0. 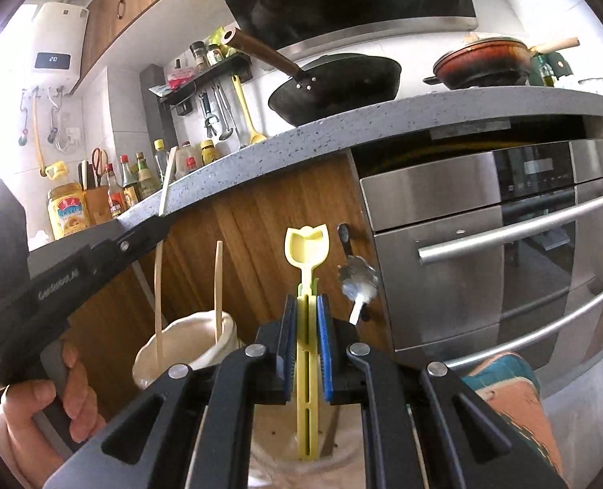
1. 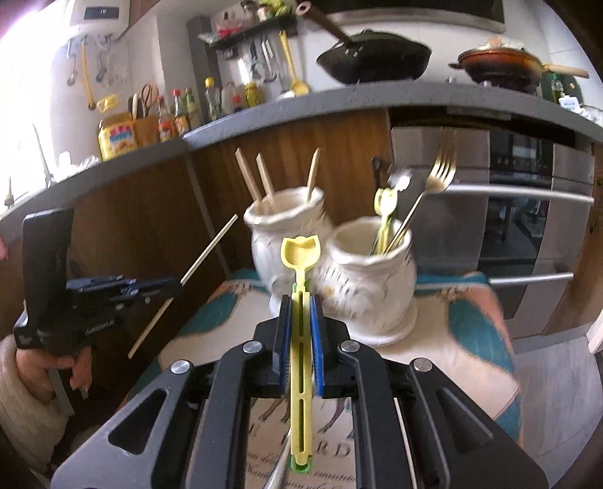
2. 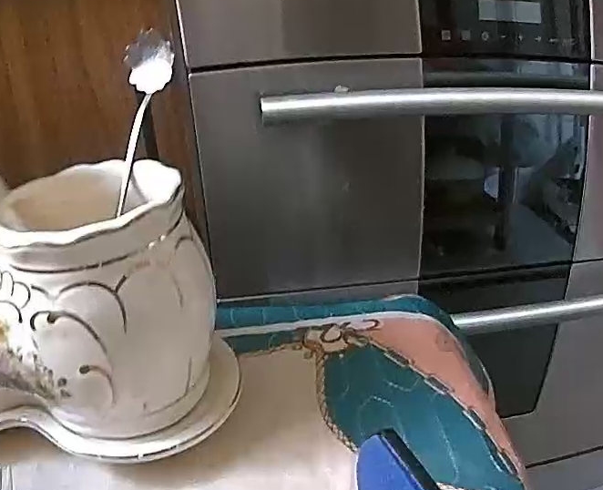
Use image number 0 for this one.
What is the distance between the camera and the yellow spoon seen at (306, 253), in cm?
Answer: 14.2
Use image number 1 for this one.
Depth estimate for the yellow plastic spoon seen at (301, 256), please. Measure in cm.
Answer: 14.4
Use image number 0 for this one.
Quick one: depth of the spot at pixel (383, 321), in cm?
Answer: 36.1
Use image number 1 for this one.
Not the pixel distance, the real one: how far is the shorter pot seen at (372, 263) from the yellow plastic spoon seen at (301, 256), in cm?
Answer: 6.5
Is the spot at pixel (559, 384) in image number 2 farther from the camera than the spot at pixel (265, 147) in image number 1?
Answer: Yes.
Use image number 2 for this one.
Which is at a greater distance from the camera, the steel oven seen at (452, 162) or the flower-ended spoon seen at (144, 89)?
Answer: steel oven
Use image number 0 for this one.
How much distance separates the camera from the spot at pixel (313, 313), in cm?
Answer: 11.8
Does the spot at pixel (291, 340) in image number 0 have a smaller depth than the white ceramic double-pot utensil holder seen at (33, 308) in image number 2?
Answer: Yes.
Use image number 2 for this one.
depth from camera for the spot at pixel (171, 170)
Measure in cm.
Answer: 22.1
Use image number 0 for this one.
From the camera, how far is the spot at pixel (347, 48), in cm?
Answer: 69.0
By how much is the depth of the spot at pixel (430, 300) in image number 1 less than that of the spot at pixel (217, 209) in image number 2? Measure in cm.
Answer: 22.7
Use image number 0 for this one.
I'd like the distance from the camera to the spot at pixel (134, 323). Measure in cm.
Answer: 41.5
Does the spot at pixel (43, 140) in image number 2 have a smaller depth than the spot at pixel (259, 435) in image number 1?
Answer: No.
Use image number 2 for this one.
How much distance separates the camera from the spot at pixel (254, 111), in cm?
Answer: 45.4
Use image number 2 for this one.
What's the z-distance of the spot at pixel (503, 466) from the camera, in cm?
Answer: 22.7
